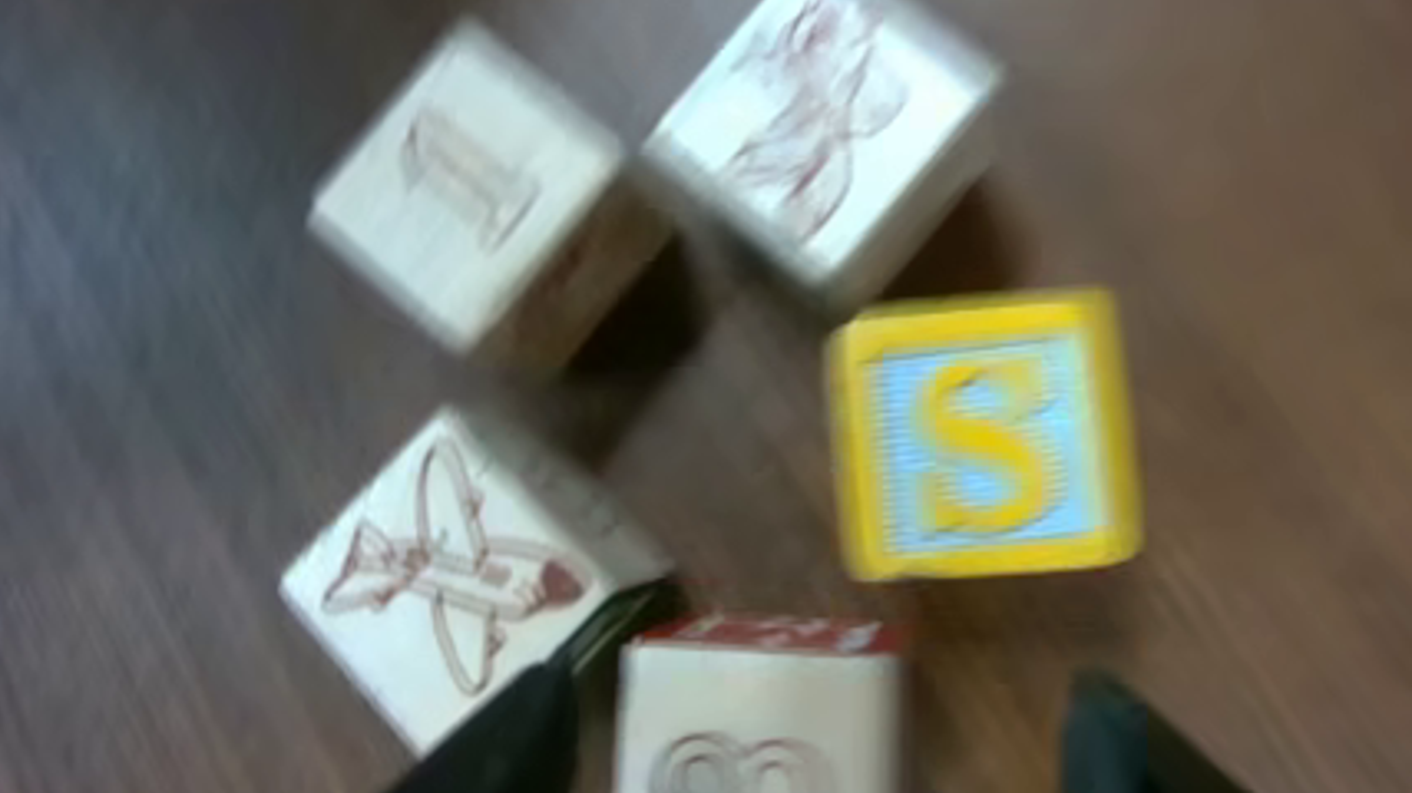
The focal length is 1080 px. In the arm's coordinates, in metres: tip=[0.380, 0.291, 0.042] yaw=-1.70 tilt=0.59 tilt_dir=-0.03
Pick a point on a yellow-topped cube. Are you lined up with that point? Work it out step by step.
Yellow-topped cube: pixel (987, 480)
Going straight down, the gripper lands at: (833, 674)
Gap right in the picture ≈ 0.017 m
Gap up in the picture ≈ 0.021 m
Picture right, in the arm's axes = (cos(yaw), sin(yaw)) = (cos(-1.70), sin(-1.70)) = (-0.129, -0.992)
Picture up, in the arm's axes = (-sin(yaw), cos(yaw)) = (0.992, -0.129)
Move = gap right × picture right + gap up × picture up = 0.017 × (-0.129, -0.992) + 0.021 × (0.992, -0.129) = (0.019, -0.020) m
Goal = tip + move = (0.380, 0.291) + (0.019, -0.020) = (0.399, 0.271) m
Length of the move = √(0.019² + (-0.020)²) = 0.028 m
Lined up (within 0.02 m)? 0.028 ≥ 0.02, so no
